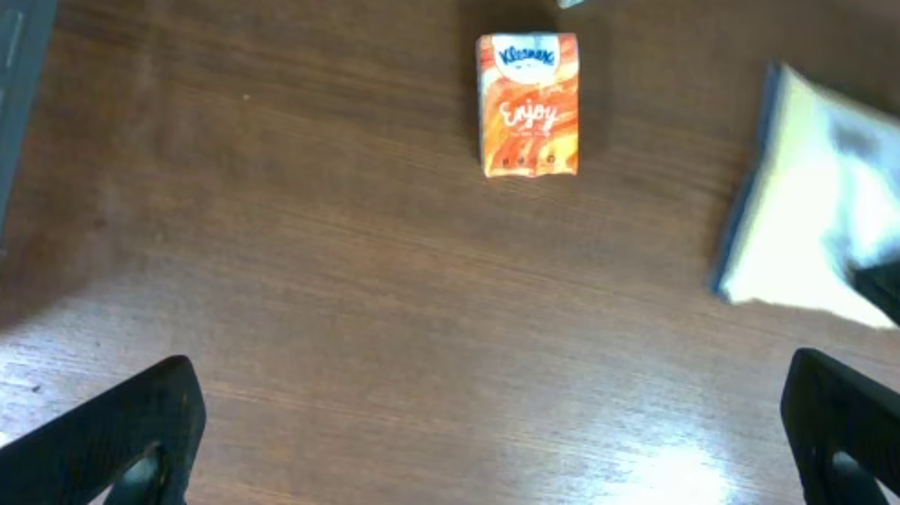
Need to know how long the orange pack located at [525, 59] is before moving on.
0.073 m
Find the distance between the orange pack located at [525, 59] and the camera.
0.308 m
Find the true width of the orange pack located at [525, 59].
0.051 m
